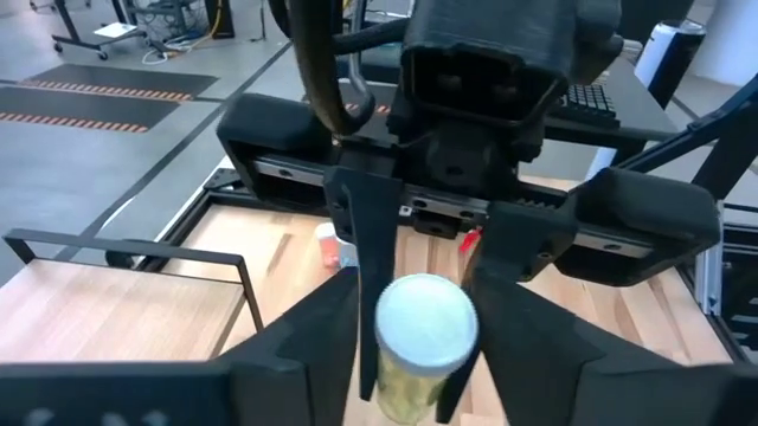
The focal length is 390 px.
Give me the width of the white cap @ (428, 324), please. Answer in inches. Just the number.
1
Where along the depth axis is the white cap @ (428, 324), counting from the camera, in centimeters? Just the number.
10
